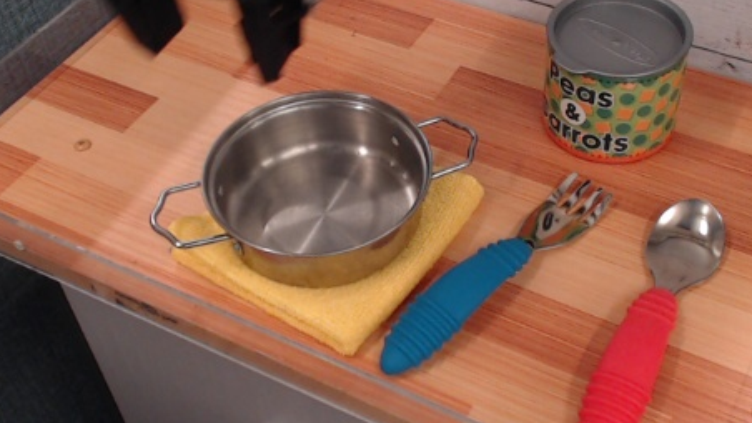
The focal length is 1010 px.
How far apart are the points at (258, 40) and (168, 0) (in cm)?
6.3
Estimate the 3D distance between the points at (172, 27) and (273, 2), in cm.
8.3
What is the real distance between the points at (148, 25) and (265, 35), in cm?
6.4
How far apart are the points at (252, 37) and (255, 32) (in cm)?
0.4
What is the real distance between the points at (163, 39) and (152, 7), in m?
0.018
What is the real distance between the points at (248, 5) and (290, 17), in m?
0.020
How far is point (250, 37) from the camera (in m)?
0.395
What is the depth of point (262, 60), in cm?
40.6
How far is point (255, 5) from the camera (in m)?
0.378
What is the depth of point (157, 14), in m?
0.427
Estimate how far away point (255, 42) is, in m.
0.397
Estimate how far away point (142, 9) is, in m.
0.416
